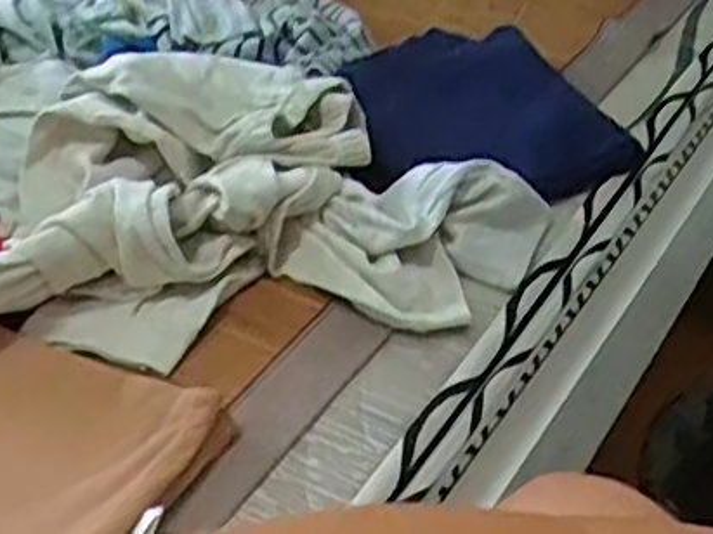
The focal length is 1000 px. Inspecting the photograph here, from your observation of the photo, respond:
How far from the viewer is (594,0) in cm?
94.0

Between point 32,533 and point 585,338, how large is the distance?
1.233 feet

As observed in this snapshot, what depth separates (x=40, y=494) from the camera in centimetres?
49.9

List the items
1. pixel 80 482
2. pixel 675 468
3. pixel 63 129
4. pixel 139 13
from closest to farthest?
pixel 80 482 < pixel 63 129 < pixel 139 13 < pixel 675 468

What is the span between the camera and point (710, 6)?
89.0cm

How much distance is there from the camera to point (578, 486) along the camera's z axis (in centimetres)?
45.2

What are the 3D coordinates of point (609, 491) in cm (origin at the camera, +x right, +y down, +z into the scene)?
(11.4, 10.1, 44.5)

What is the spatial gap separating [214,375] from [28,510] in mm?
124

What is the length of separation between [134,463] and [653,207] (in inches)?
17.73

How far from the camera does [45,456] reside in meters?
0.517

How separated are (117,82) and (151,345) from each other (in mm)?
176

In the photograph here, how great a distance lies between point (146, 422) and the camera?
1.712ft

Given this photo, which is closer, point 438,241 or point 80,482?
point 80,482

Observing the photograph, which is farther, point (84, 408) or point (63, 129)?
point (63, 129)

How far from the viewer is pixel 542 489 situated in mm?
459

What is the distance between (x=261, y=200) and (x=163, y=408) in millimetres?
150

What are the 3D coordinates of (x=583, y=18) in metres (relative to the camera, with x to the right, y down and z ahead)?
(0.217, -0.238, 0.945)

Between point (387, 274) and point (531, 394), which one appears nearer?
point (387, 274)

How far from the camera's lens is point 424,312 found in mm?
592

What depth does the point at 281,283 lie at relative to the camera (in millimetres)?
625

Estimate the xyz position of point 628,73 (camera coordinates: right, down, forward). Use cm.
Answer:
(22.6, -16.0, 82.0)

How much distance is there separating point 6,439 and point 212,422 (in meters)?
0.111

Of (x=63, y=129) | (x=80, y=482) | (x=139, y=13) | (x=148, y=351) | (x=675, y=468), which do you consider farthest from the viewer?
(x=675, y=468)
